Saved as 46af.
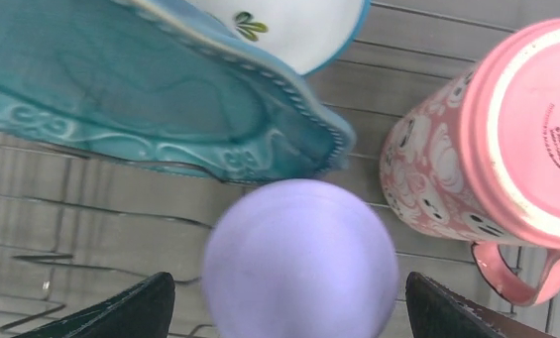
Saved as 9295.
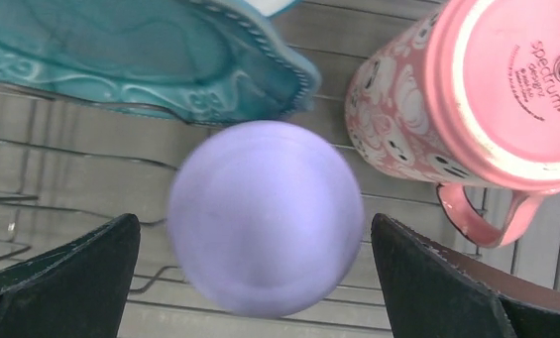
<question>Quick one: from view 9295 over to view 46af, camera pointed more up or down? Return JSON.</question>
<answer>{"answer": "up"}</answer>
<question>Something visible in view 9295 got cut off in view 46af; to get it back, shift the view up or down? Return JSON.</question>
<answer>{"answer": "down"}</answer>
